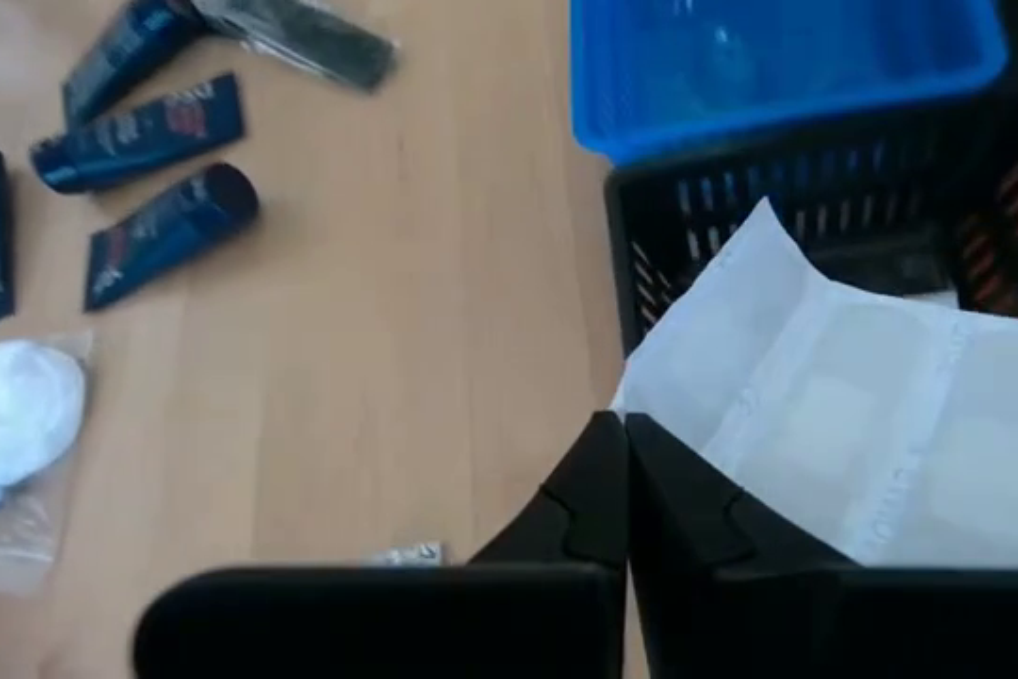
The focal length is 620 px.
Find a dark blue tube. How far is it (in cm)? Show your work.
Pixel: (204, 210)
Endpoints: (146, 206), (179, 265)
Apparent size = √((179 − 146)² + (265 − 206)²) = 68 px
Actual size ≈ 3.0 cm
Depth = focal length × actual size / apparent size = 620 × 3.0 / 68 = 27.4 cm
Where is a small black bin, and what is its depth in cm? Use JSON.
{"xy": [892, 185], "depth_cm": 18.2}
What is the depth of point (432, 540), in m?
0.212
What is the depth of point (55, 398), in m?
0.269
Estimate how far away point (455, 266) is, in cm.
24.7
